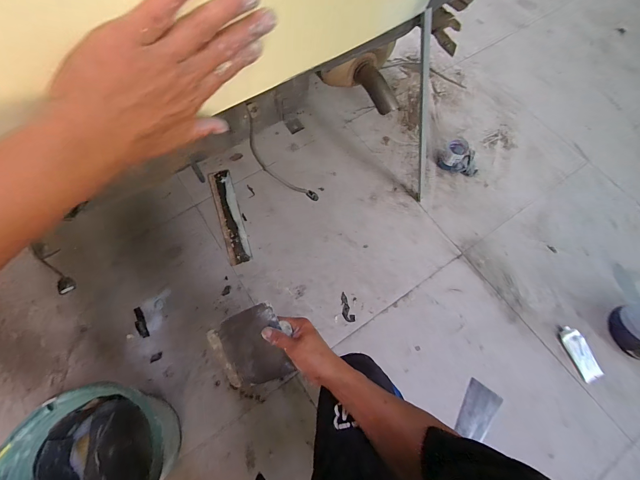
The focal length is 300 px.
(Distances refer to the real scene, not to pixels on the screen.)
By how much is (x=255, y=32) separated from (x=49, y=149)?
6.57 inches

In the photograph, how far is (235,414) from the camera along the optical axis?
0.751 metres

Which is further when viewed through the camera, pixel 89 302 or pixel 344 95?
pixel 344 95

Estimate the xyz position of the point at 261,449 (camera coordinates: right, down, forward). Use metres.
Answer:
(-0.138, 0.499, 0.725)

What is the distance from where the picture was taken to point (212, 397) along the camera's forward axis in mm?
762

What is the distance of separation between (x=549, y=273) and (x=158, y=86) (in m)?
1.128

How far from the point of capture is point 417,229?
92.7 centimetres

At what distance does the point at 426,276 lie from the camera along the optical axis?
0.893 metres

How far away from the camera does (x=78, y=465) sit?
63.3cm

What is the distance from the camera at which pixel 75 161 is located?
189mm

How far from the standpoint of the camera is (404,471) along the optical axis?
41.3cm

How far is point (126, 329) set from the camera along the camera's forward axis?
81.7 cm

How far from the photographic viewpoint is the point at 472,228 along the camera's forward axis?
940 millimetres

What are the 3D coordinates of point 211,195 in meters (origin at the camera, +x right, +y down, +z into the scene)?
(-0.345, -0.141, 0.972)

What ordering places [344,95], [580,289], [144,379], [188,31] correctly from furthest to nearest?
[344,95] → [580,289] → [144,379] → [188,31]

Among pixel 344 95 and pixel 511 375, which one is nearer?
pixel 511 375

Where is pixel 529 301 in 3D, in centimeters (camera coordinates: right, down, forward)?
(59.5, 17.4, 86.5)

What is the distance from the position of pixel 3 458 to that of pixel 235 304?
0.497m

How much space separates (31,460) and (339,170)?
986 mm

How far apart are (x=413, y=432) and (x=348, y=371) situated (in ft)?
0.392

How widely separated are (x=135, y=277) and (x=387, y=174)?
82.9 cm

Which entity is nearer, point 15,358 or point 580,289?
point 15,358

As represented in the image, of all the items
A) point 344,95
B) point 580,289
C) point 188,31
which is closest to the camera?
point 188,31
